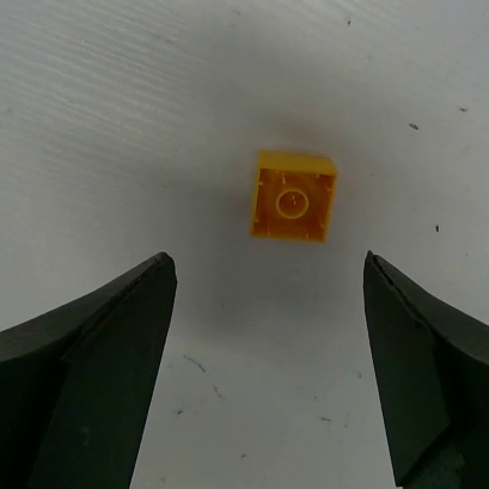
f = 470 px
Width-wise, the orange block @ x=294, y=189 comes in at 1.2 inches.
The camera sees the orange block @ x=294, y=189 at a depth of 7.3 inches.
